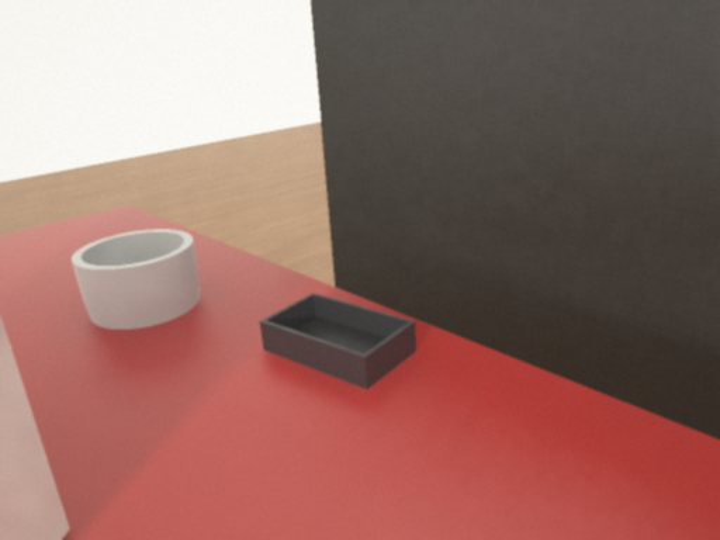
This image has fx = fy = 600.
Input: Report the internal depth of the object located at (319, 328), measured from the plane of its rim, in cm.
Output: 1.4
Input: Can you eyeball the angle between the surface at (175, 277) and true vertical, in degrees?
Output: 1
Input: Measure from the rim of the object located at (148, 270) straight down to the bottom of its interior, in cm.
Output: 3.4
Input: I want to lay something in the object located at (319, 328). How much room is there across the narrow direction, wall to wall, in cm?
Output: 3.4
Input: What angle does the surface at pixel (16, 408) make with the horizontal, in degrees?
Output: 90
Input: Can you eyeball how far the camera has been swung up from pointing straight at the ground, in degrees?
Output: 68
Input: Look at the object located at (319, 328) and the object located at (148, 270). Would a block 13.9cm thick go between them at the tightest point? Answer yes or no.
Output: No.
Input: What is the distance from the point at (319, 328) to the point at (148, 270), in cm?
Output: 9.7
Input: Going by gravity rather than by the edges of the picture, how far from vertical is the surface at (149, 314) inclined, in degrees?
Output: 6
